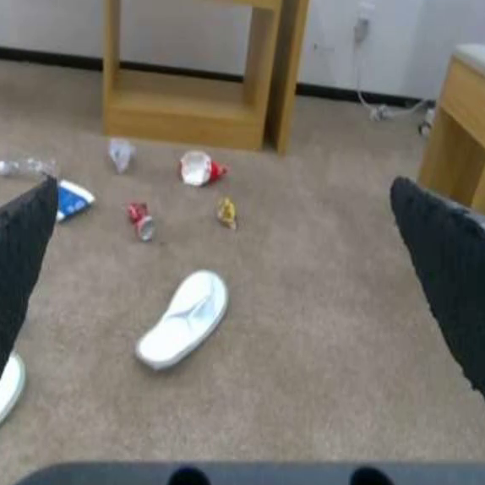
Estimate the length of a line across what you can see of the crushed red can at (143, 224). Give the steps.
Physical span ≈ 9.9 cm
Opposite edges: (134, 203), (150, 239)
Span in pixels = √((150 − 134)² + (239 − 203)²) = 39 px
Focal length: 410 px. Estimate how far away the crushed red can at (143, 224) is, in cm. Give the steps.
Distance = focal length × physical span ÷ span in pixels = 410 × 9.9 ÷ 39 = 104.1 cm
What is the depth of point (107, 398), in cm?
69.3
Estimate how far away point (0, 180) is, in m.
1.166
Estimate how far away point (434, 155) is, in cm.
131.1
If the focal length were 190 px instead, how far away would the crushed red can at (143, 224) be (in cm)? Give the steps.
Distance = focal length × physical span ÷ span in pixels = 190 × 9.9 ÷ 39 = 48.2 cm
